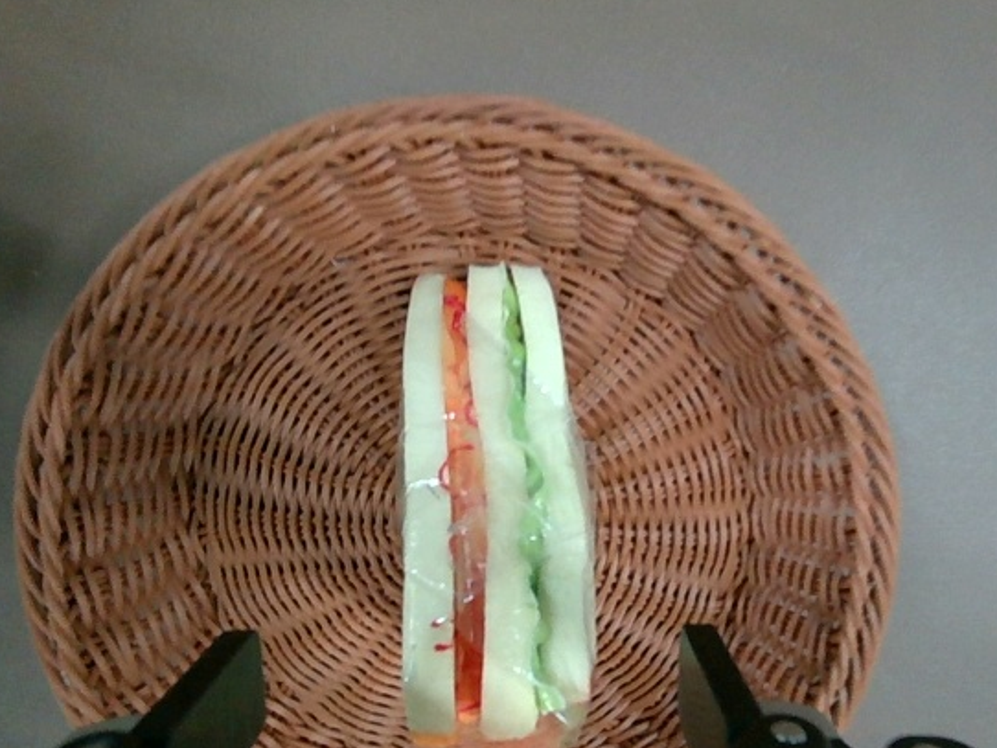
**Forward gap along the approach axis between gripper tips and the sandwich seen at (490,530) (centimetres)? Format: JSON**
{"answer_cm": 3.0}

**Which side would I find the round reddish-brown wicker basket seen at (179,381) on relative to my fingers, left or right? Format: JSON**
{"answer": "left"}

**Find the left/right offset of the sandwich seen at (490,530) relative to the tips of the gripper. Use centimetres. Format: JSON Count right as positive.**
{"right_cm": -0.9}

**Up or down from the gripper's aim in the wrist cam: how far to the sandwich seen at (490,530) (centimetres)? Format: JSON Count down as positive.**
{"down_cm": -1.5}

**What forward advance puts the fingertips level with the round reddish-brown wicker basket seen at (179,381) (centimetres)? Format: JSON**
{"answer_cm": 10.3}

